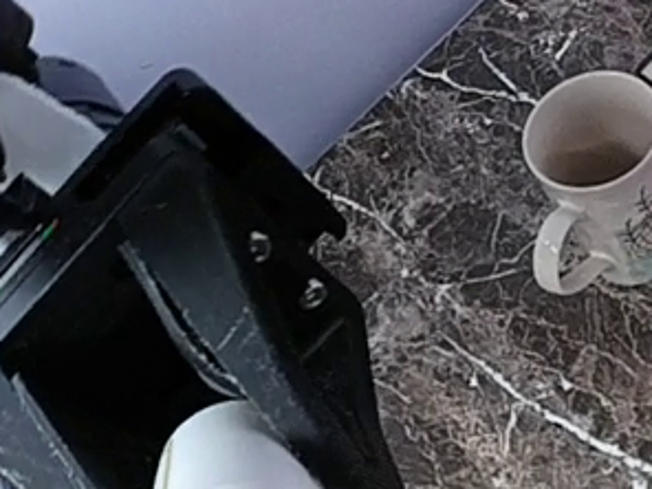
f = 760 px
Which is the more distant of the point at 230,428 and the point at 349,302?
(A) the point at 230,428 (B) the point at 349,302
B
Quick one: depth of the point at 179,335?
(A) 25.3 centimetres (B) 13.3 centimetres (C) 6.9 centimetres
B
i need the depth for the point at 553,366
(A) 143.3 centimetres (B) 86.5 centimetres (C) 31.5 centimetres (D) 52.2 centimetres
D
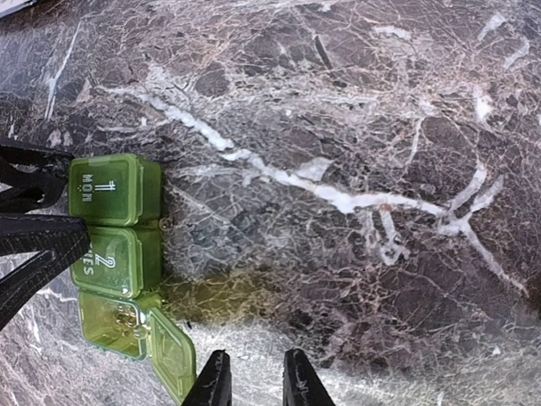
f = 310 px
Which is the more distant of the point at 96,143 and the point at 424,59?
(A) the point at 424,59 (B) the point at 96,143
B
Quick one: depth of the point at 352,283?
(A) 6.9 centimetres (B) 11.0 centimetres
B
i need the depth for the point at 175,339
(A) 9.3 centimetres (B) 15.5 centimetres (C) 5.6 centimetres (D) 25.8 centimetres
A
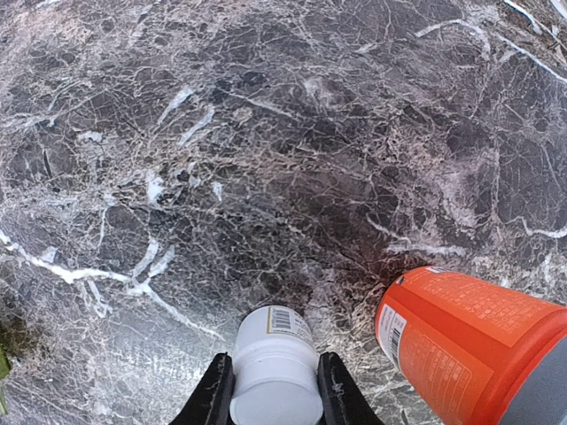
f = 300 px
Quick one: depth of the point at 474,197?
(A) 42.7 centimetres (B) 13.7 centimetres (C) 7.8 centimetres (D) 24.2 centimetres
B
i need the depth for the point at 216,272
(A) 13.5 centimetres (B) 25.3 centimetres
A
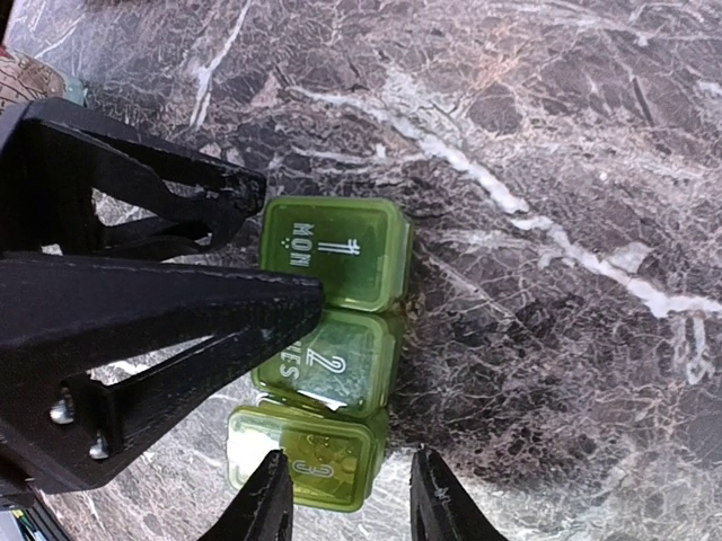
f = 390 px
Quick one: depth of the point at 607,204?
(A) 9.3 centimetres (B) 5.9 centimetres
A
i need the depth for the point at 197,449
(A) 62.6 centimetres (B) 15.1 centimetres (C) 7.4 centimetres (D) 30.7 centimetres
B
